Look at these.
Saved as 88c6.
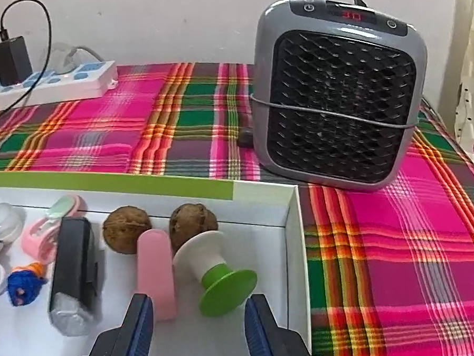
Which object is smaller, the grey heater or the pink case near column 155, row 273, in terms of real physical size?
the pink case
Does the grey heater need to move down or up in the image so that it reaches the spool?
down
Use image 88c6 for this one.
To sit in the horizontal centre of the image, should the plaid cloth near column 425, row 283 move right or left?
left
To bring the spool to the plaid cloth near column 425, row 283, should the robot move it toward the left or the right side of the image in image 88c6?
right
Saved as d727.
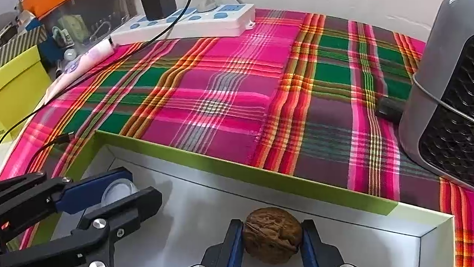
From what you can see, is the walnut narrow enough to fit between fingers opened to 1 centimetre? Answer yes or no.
no
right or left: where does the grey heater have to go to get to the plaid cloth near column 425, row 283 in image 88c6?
right
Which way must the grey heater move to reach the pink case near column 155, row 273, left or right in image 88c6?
left
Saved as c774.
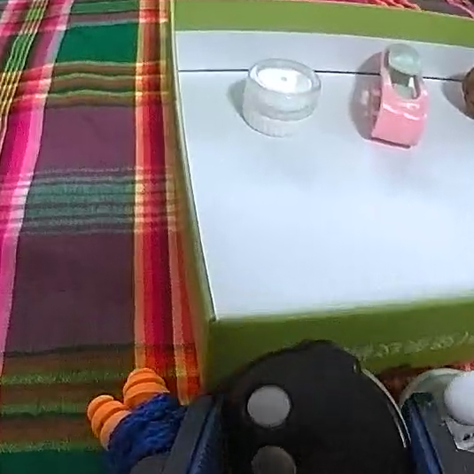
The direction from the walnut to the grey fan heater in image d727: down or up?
up
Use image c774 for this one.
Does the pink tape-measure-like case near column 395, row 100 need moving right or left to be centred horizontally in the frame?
left
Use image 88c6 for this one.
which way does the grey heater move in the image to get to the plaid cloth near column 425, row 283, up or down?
down
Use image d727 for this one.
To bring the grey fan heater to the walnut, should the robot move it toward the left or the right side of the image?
left
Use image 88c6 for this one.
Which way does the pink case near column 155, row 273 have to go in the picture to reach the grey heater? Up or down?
up
